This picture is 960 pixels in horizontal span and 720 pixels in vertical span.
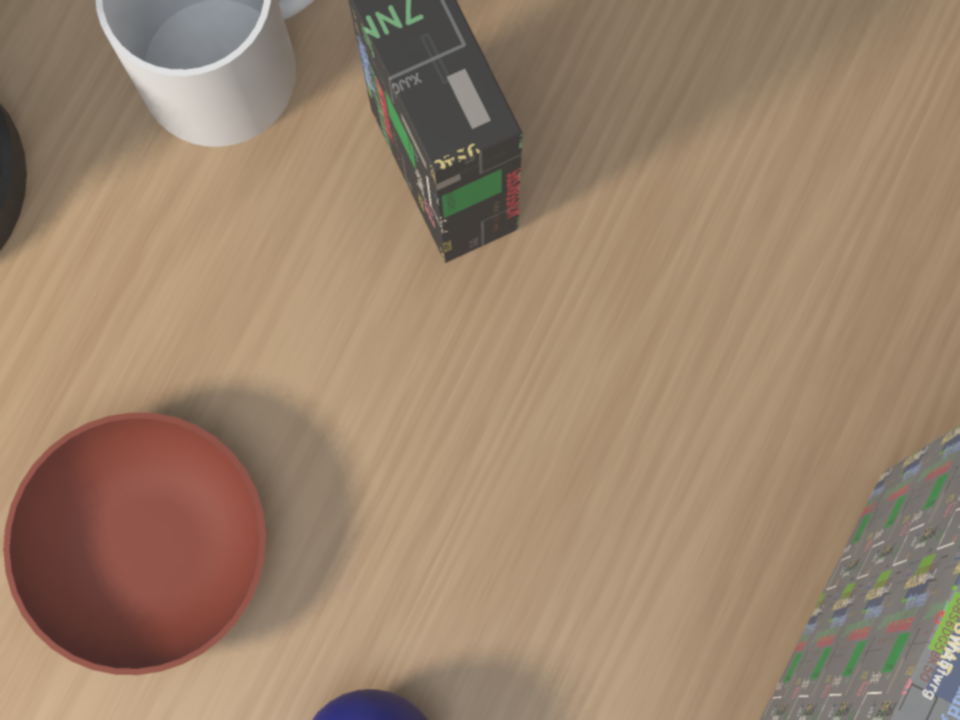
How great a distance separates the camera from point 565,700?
883mm

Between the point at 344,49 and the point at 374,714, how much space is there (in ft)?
1.146

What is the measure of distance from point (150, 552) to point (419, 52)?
0.955ft

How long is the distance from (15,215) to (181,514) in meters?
0.177

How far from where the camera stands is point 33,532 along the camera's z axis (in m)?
0.882

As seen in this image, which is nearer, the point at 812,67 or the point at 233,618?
the point at 233,618

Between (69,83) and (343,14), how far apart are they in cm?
14.8

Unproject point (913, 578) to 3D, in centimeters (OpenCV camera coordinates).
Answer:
(16.3, 8.2, 67.7)

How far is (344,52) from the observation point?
949mm

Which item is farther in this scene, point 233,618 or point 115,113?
point 115,113

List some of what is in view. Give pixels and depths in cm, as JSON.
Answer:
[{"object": "box", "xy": [442, 119], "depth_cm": 77.3}]

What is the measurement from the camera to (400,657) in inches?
34.97

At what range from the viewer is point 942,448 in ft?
2.501

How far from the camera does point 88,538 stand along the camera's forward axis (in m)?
0.897

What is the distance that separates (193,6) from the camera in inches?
37.40

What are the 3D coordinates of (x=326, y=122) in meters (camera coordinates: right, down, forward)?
(-0.080, -0.124, 0.941)

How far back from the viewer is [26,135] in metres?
0.941
